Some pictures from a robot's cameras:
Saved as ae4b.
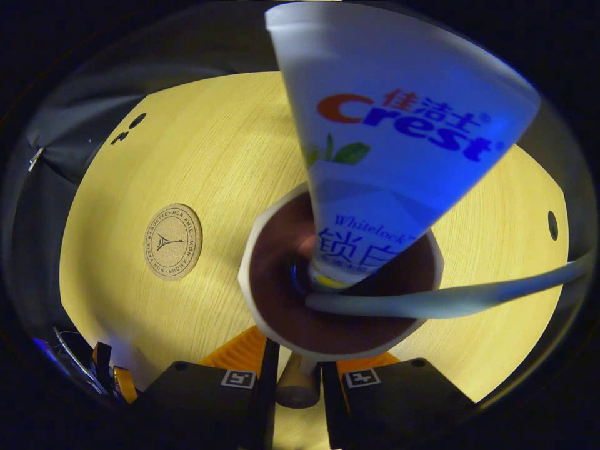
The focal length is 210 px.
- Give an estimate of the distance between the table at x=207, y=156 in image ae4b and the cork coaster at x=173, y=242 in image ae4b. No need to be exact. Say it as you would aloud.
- one hundred twenty-three millimetres
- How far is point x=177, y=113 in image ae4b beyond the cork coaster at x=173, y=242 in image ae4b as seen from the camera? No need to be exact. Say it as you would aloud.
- seventy millimetres
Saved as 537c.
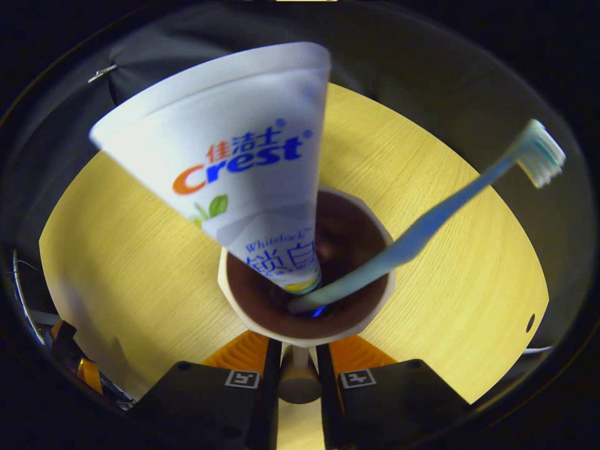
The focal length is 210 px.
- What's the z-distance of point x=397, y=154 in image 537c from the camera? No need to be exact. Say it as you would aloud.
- two hundred forty-seven millimetres
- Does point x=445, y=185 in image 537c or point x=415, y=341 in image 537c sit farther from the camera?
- point x=445, y=185 in image 537c
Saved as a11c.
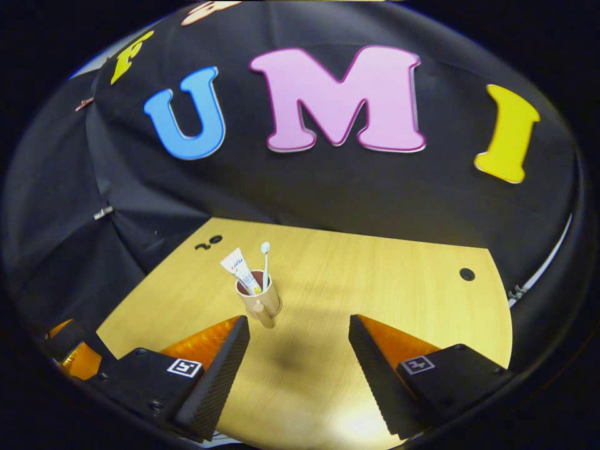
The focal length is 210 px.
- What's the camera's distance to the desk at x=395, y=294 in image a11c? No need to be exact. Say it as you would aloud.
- four hundred twenty-seven millimetres
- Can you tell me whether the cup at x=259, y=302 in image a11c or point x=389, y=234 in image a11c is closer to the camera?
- the cup at x=259, y=302 in image a11c
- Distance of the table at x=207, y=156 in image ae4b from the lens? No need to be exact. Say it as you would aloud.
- two hundred fifteen millimetres
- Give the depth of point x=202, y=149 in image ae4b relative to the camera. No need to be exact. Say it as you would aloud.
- two hundred twenty-one millimetres
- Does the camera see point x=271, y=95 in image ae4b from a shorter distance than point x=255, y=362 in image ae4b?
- no
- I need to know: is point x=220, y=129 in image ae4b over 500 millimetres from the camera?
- no
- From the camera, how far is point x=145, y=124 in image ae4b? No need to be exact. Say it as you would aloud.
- two hundred seventy-five millimetres
